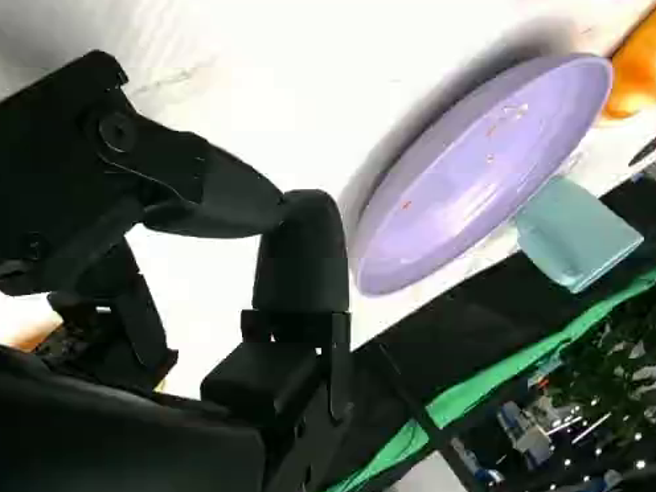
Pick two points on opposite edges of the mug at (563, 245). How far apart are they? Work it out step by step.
Actual size ~ 8.3 cm
Edges: (542, 270), (602, 203)
Apparent size = sqrt((602 - 542)**2 + (270 - 203)**2) = 90 px
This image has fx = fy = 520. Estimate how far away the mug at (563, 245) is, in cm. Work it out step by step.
Distance from the camera = focal length * actual size / apparent size = 520 * 8.3 / 90 = 48.0 cm
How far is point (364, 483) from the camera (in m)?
0.993
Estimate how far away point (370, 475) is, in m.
0.962
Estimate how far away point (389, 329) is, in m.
0.954
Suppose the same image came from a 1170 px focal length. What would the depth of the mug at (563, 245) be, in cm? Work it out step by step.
Distance from the camera = focal length * actual size / apparent size = 1170 * 8.3 / 90 = 107.9 cm
